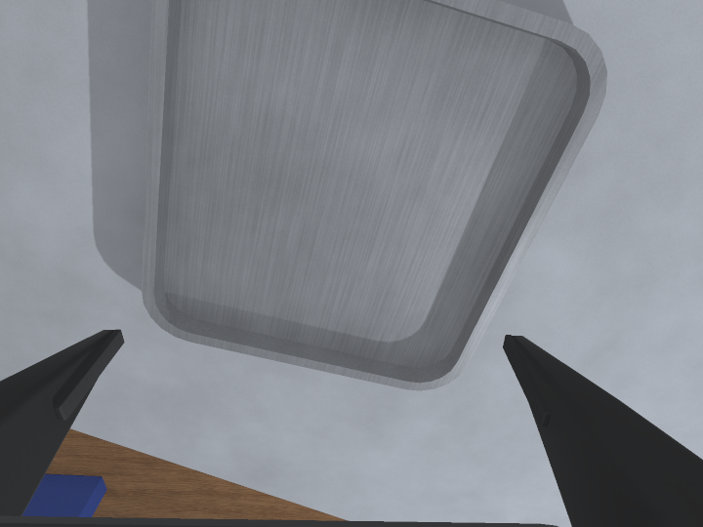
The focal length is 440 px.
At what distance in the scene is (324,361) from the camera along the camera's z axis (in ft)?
0.831

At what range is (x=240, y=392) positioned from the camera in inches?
11.32

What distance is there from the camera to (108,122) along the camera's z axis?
0.673ft

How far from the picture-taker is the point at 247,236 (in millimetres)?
229

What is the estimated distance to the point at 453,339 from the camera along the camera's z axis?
0.843 ft

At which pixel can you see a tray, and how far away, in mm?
(353,174), 211 mm

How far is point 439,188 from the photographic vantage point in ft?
0.698

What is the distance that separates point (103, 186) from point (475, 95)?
185 mm

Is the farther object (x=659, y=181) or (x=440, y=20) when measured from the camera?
(x=659, y=181)

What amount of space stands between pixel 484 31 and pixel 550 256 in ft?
0.383

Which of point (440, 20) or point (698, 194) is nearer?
point (440, 20)

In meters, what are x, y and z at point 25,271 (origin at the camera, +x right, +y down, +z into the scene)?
(-0.183, 0.005, 0.247)

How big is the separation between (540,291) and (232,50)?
7.73 inches

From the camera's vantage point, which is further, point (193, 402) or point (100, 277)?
point (193, 402)

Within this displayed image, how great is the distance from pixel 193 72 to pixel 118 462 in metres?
1.485

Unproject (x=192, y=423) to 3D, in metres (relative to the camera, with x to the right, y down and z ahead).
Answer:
(-0.110, 0.110, 0.303)

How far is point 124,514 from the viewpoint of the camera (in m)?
1.472

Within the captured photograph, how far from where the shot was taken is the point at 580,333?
25.6cm
